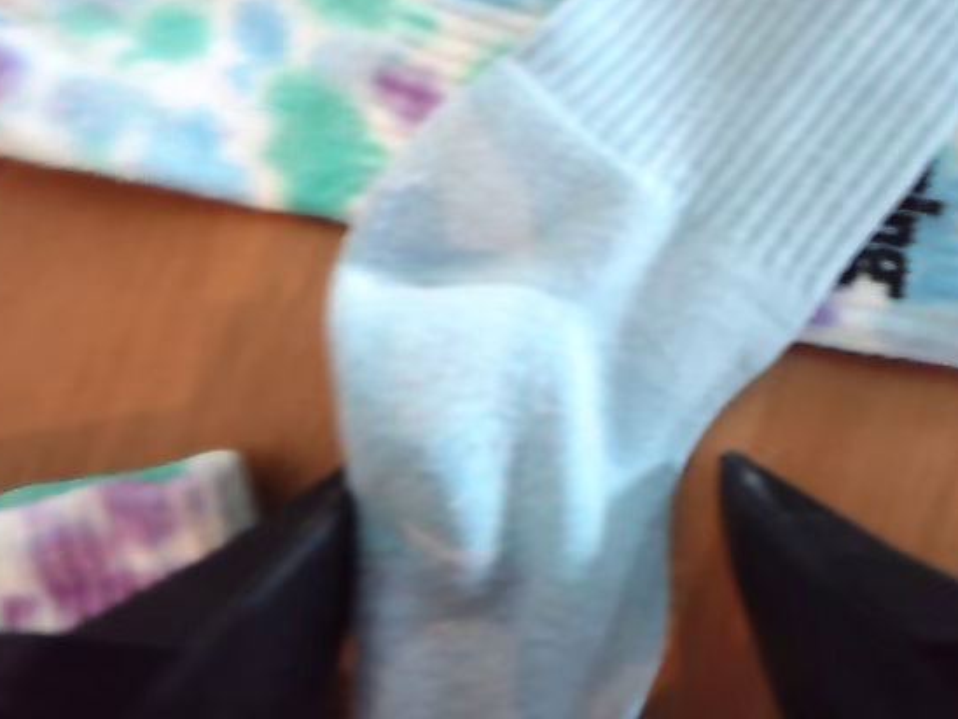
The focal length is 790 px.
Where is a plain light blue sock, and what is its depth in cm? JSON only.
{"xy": [542, 403], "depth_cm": 11.1}
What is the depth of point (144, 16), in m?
0.137
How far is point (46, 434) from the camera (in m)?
0.143
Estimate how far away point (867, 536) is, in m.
0.099
